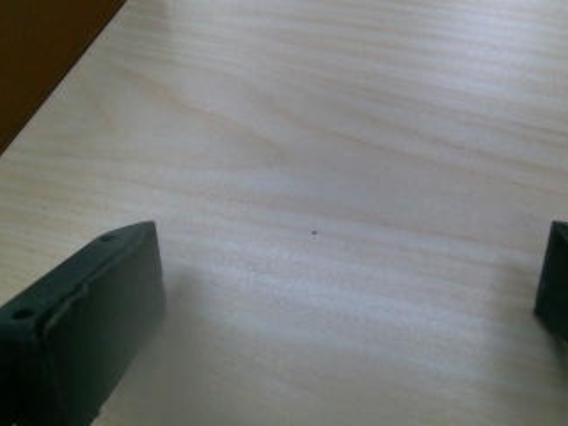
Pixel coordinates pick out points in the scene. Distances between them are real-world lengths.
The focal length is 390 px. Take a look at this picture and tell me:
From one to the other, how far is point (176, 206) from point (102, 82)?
62 mm

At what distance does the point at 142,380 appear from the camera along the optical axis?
0.100 metres

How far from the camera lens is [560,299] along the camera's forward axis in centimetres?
7.9

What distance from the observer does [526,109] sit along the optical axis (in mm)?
129

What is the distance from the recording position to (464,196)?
116 mm

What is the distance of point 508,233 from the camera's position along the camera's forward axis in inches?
4.33

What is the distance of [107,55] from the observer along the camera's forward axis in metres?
0.153

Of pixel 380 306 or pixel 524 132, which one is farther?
pixel 524 132

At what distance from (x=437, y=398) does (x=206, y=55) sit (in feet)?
0.453

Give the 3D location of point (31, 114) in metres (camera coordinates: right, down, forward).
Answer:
(-0.088, -0.035, 0.142)

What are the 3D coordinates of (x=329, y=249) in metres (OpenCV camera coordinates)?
(0.013, 0.011, 0.112)

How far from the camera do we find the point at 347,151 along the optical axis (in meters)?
0.126

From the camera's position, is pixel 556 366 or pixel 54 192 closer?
pixel 556 366

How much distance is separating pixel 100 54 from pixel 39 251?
0.265ft

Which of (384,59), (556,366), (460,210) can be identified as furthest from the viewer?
(384,59)

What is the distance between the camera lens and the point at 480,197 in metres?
0.116

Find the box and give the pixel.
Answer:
(2, 80)

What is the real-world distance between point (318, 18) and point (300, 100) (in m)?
0.044
